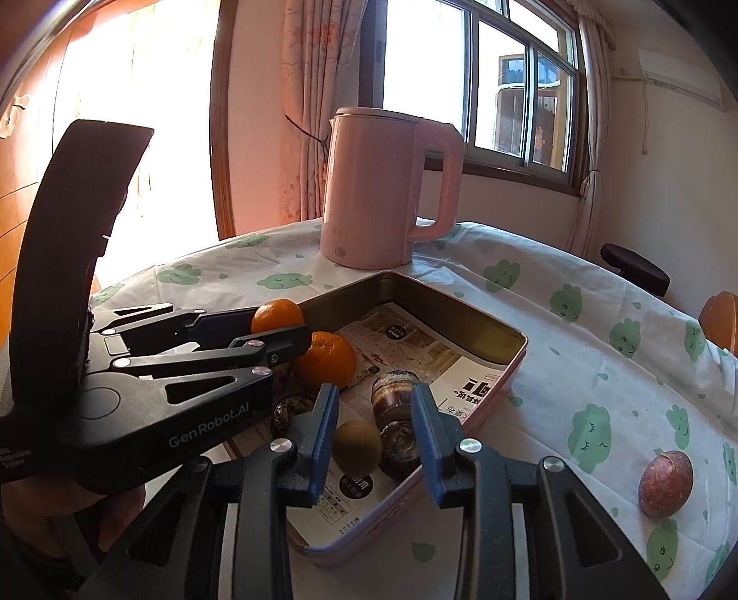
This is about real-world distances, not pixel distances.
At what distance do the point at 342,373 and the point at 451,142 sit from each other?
0.292 meters

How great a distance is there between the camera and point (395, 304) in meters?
0.286

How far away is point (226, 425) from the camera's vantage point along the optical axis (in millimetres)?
74

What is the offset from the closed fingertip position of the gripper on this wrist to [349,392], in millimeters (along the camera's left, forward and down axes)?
(17, 71, 17)

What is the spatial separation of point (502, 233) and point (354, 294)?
10.42 inches

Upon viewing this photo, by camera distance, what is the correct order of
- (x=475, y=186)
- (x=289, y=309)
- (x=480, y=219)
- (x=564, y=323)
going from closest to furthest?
(x=289, y=309) → (x=564, y=323) → (x=475, y=186) → (x=480, y=219)

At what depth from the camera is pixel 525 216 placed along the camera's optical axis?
1.505 m

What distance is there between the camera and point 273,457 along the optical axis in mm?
70

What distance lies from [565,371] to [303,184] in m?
0.898

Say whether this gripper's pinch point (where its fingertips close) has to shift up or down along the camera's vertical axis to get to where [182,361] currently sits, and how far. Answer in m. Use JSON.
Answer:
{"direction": "up", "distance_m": 0.020}

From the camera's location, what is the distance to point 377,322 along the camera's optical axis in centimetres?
27.1

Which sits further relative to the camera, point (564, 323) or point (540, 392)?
point (564, 323)

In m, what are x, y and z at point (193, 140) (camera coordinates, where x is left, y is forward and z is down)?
(0.639, 0.716, -0.639)

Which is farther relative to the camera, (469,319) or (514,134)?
(514,134)

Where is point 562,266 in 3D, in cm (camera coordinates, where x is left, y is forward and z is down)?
(-25.1, 30.6, -6.8)

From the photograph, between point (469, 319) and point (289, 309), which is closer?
point (289, 309)

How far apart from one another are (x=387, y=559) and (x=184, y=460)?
110 mm

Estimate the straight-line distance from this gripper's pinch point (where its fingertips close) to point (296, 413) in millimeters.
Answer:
55

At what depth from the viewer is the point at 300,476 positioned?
6.8 centimetres

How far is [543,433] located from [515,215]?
5.432ft

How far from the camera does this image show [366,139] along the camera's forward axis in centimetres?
29.3

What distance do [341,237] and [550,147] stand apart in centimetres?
204.0

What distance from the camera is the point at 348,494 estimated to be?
0.444 ft

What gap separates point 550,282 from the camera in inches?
12.18

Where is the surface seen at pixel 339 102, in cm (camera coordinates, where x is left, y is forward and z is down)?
(11.4, 77.5, -75.1)

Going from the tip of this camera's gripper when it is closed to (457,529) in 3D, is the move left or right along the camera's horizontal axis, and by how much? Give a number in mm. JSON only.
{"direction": "right", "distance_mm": 45}

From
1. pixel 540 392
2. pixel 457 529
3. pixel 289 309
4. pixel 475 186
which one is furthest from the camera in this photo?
pixel 475 186
